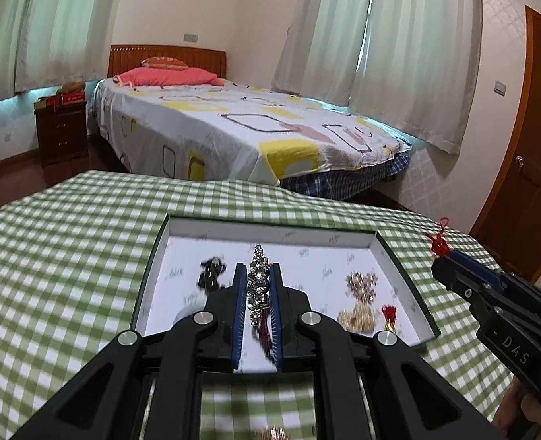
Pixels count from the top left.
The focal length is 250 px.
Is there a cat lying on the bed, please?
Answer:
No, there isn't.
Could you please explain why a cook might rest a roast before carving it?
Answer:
Resting lets the juices settle back into the meat, so less is lost when it is carved.
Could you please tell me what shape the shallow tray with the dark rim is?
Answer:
It is rectangular, though it looks slightly slanted from this angle.
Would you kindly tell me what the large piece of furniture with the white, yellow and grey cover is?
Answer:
It is a bed.
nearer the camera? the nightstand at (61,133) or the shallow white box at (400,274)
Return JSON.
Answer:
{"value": "shallow white box"}
